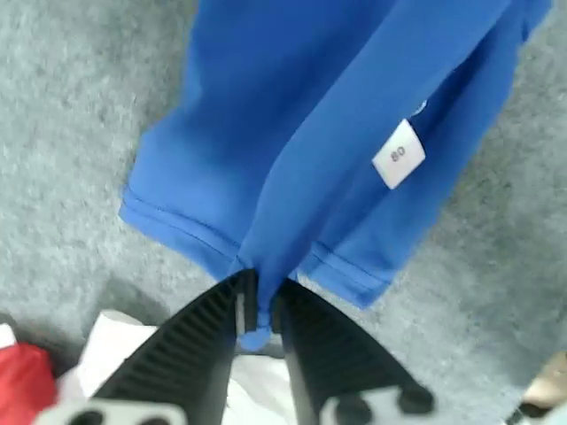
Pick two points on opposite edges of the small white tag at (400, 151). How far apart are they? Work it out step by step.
Physical size ≈ 2.3 cm
Opposite edges: (379, 173), (416, 136)
Size in pixels = sqrt((416 - 379)^2 + (173 - 136)^2) = 52 px
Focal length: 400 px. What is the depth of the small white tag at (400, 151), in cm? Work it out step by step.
Distance = focal length * physical size / size in pixels = 400 * 2.3 / 52 = 17.7 cm
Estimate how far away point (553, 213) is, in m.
0.197
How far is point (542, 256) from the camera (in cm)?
20.5
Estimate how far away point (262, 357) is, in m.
0.230
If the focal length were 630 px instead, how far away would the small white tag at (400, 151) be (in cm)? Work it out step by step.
Distance = focal length * physical size / size in pixels = 630 * 2.3 / 52 = 27.9 cm
